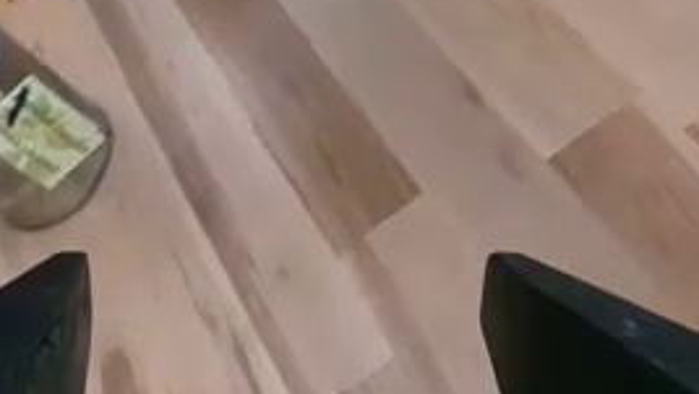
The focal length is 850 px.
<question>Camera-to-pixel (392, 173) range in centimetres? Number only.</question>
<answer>36.0</answer>
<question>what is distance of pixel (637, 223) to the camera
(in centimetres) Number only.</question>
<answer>32.1</answer>
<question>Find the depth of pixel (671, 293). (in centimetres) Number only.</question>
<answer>30.8</answer>
